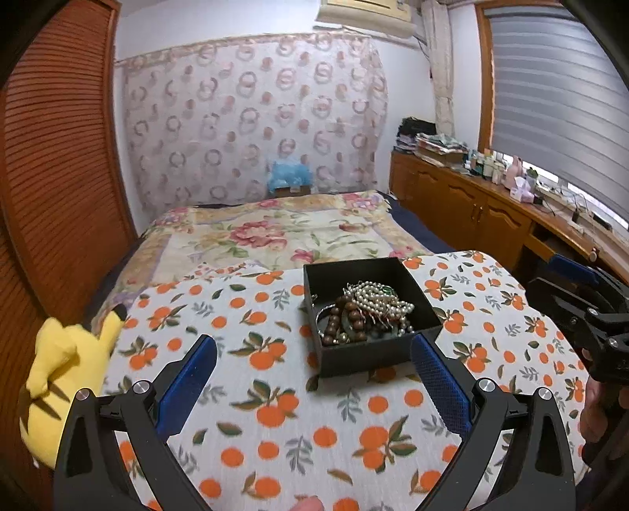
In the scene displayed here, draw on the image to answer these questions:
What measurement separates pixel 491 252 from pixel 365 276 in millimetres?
1312

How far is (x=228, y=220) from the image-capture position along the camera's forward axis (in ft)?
4.063

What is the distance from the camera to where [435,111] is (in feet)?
5.409

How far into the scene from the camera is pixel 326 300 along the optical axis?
321 mm

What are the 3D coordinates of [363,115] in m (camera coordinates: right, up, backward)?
(0.430, 1.325, -1.782)

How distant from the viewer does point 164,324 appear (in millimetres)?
279

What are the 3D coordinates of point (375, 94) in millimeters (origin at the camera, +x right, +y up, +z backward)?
(543, 1532, -1685)

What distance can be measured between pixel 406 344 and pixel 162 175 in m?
2.211

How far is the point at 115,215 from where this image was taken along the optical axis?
85.8 centimetres

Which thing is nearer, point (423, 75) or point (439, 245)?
point (439, 245)

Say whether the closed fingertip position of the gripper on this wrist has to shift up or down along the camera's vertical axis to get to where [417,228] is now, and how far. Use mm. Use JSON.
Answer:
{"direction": "up", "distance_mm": 235}

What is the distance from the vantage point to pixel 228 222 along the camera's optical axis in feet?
4.007

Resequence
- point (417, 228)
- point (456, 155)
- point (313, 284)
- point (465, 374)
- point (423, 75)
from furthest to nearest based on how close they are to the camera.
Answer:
1. point (423, 75)
2. point (456, 155)
3. point (417, 228)
4. point (313, 284)
5. point (465, 374)

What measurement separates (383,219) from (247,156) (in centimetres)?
128.7

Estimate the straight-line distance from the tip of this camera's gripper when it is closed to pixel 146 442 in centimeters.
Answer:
10.2

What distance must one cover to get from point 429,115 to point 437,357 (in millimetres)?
2540

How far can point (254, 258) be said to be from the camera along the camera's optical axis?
3.010 feet

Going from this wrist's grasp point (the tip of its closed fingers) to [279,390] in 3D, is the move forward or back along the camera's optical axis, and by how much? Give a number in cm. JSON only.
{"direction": "forward", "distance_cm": 8.9}

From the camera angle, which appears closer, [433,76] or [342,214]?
[342,214]

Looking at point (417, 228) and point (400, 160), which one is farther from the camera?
point (400, 160)

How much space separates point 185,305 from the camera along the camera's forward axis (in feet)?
1.022

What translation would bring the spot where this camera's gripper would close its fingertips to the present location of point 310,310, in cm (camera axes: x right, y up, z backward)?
(-0.4, -1.2, -12.7)

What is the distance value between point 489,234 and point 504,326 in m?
1.213

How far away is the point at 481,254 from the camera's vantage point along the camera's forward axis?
42.6 centimetres

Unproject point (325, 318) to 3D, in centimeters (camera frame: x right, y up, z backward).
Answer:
(1.4, -6.4, -29.8)

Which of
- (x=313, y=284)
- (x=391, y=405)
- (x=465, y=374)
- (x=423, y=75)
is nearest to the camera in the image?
(x=465, y=374)

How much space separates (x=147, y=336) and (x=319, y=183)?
2023 mm
